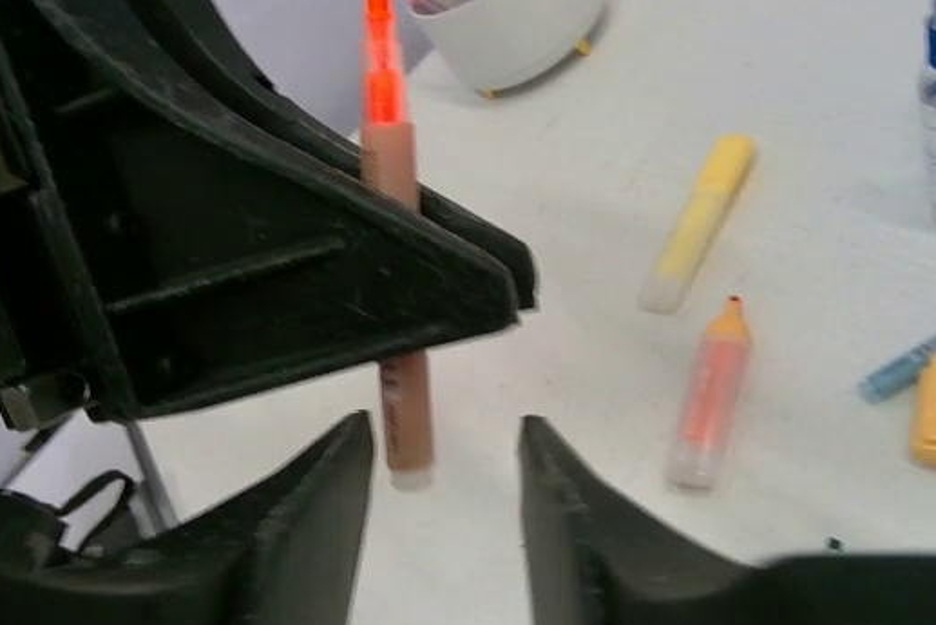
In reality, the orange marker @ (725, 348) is 2.2 centimeters wide.
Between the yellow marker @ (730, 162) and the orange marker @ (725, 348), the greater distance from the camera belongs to the yellow marker.
